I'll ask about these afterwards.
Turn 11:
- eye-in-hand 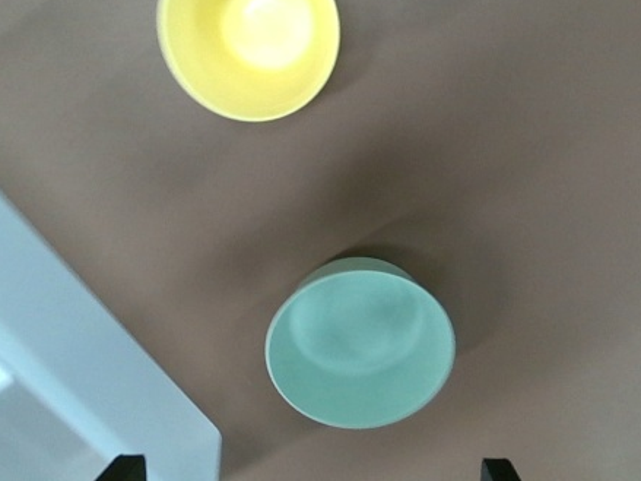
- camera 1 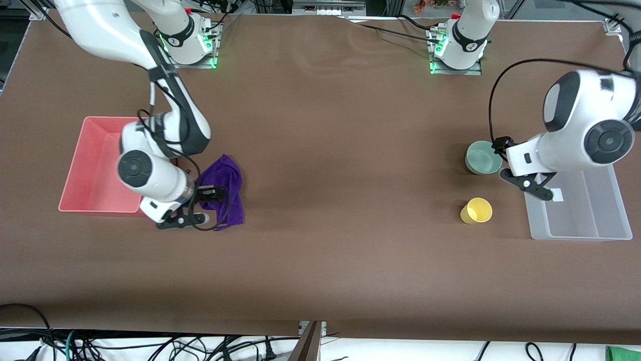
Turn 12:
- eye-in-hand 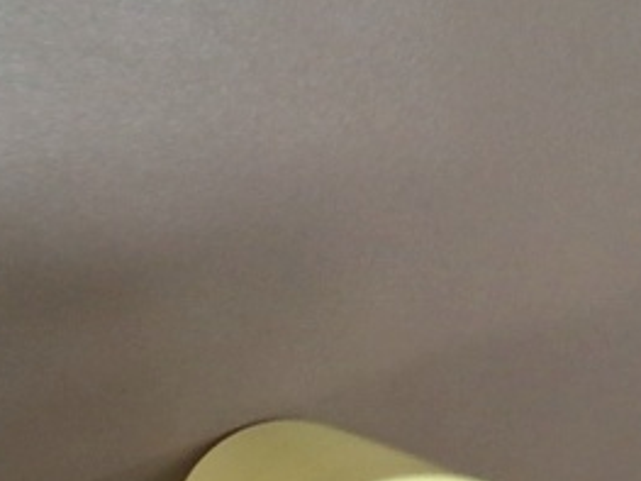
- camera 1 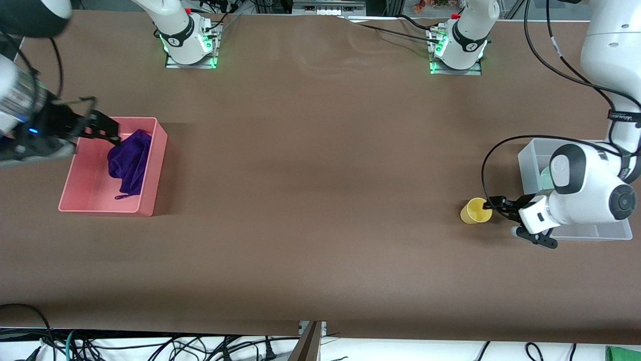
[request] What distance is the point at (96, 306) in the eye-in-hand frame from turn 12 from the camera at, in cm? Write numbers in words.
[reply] Twenty-two centimetres.
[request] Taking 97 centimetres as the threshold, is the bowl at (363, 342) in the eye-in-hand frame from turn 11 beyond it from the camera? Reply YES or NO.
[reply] NO.
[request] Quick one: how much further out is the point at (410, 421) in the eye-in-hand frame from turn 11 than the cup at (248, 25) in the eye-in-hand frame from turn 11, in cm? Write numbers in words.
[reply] Twelve centimetres.
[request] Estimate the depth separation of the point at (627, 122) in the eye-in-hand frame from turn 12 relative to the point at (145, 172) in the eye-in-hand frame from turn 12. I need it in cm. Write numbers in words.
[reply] Four centimetres.
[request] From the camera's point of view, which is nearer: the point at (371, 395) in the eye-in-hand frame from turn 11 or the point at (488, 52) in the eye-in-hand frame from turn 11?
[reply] The point at (488, 52) in the eye-in-hand frame from turn 11.
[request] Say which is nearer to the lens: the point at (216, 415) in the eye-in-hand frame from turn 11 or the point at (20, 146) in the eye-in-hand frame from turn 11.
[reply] The point at (20, 146) in the eye-in-hand frame from turn 11.
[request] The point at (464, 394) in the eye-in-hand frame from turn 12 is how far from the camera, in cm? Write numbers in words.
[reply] Twenty-five centimetres.
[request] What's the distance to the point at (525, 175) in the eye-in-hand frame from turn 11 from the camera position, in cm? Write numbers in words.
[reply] Thirty-six centimetres.
